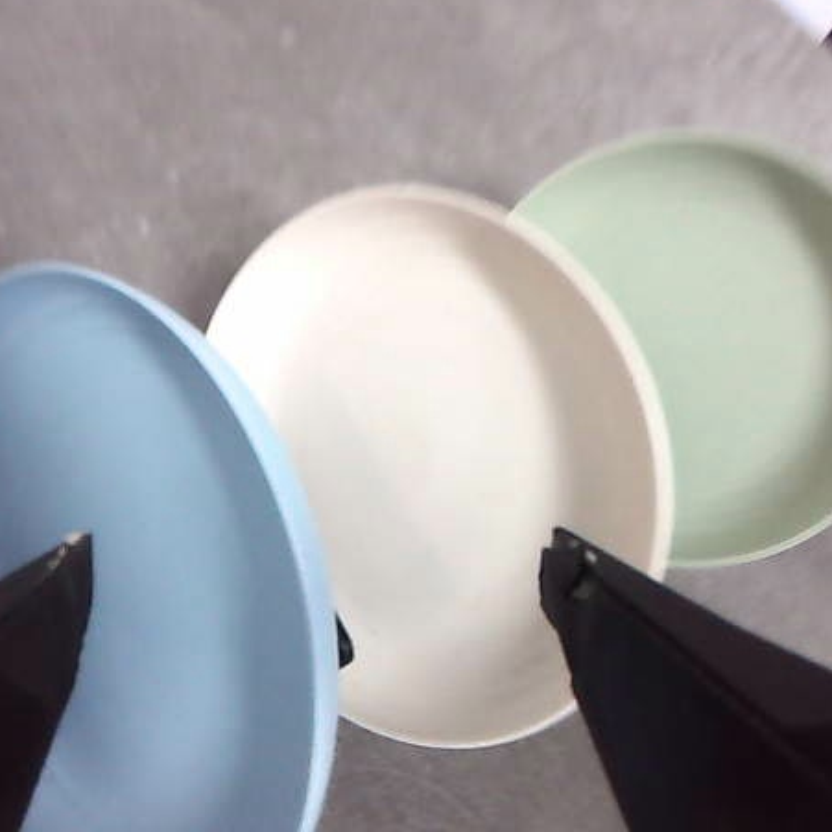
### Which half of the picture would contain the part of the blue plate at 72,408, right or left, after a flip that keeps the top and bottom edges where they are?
right

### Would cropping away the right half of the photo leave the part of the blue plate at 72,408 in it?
yes

